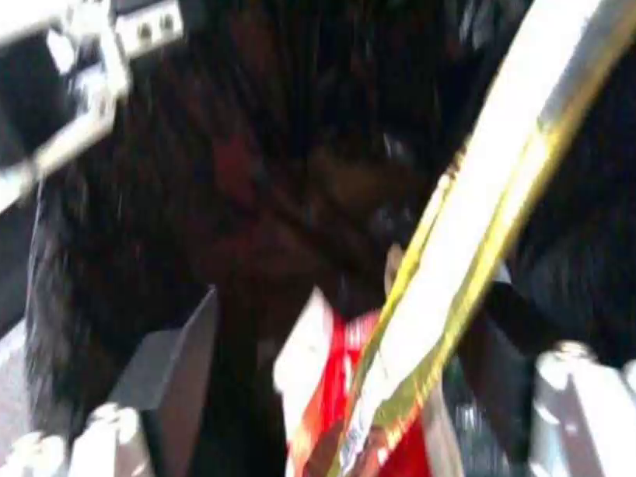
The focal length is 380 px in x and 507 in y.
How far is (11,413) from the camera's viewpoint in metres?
0.492

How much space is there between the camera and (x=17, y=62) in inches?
4.61

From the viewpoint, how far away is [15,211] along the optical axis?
0.462 meters

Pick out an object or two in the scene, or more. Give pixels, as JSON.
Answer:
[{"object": "gold-edged wrapper", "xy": [470, 216]}, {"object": "red-and-white carton", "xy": [342, 392]}]

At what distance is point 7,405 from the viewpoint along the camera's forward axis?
1.599ft
